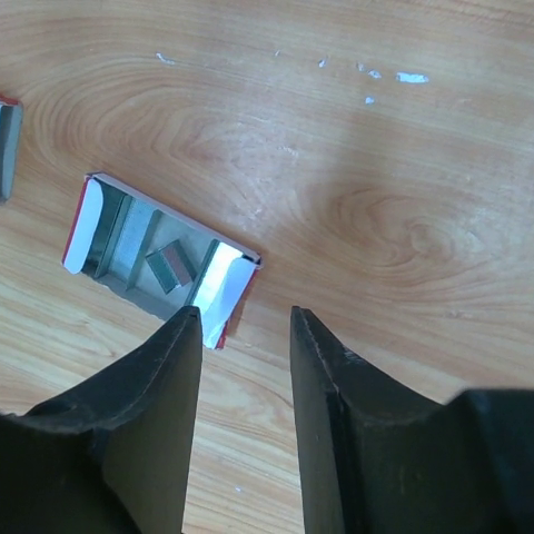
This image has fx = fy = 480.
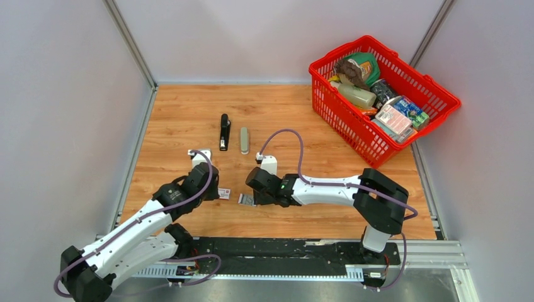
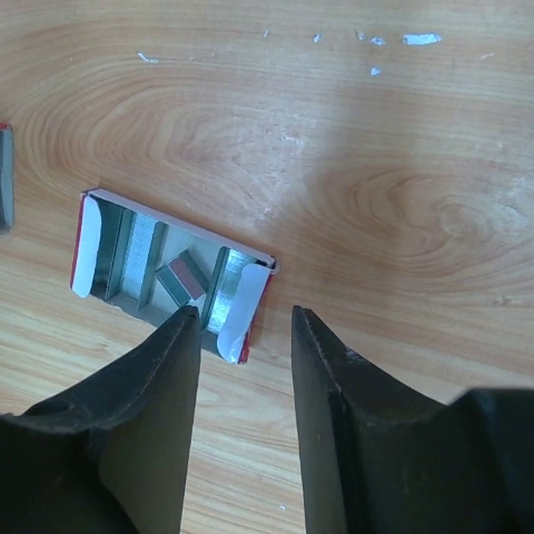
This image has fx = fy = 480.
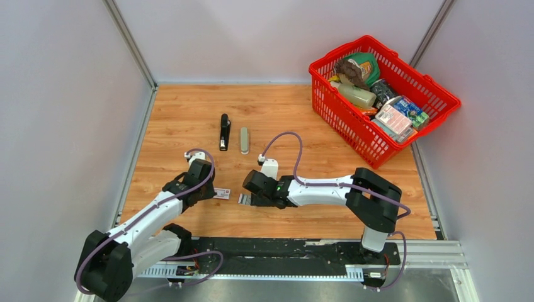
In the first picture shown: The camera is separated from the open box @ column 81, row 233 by 17.4 cm.
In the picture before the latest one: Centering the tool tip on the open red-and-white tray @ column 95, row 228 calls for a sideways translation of 4.4 cm left.
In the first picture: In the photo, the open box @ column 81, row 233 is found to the left of the gripper.
